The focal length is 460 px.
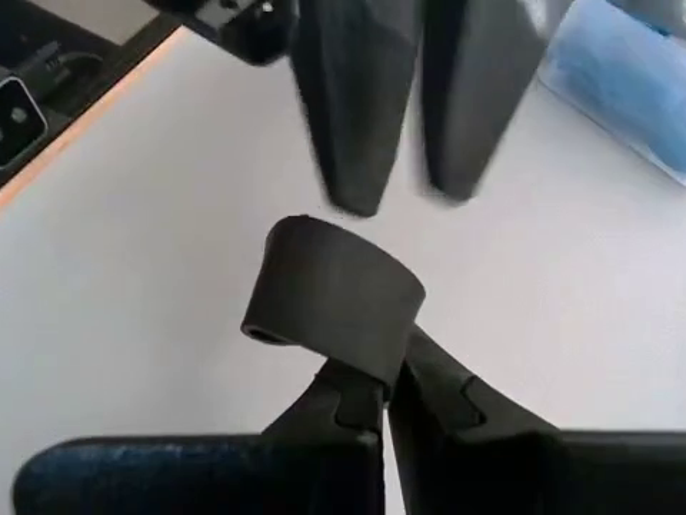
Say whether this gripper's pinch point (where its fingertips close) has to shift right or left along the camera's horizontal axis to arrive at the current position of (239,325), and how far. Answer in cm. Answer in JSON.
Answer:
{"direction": "left", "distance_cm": 6.7}

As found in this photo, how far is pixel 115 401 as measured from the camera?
229 millimetres

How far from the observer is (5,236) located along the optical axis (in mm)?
262

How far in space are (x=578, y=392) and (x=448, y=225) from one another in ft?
0.42

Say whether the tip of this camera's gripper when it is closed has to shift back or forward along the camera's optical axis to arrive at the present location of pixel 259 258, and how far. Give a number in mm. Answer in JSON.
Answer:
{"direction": "forward", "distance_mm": 172}

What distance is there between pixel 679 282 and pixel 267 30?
0.32 m

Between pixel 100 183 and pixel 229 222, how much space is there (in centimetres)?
8.5

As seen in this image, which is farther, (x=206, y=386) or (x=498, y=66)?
(x=206, y=386)

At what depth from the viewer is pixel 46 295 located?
0.818 ft

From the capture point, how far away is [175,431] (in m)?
0.23

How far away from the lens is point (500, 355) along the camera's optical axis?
276 millimetres

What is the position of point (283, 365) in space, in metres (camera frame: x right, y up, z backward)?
(-0.032, -0.058, -0.252)

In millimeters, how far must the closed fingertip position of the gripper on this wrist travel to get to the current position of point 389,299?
22

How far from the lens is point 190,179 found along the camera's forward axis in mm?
302

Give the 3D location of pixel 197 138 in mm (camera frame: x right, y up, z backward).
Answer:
(-100, 82, -319)

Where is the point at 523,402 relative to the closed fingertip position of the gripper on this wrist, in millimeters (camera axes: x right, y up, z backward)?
(93, -63, -154)

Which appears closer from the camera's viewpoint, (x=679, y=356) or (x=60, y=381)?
(x=60, y=381)

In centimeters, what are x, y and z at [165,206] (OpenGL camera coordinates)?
(-11.1, 3.2, -28.9)

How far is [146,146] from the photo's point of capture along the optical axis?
1.014ft

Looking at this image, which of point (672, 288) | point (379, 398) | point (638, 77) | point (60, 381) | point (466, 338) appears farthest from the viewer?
point (638, 77)

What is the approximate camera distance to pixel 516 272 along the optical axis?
1.006 feet

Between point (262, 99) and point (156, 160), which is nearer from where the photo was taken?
point (156, 160)

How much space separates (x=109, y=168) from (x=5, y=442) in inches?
6.54

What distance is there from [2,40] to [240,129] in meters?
0.46

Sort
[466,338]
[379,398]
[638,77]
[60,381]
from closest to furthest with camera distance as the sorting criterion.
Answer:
[379,398] < [60,381] < [466,338] < [638,77]

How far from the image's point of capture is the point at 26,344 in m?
0.24

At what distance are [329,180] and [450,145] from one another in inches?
0.91
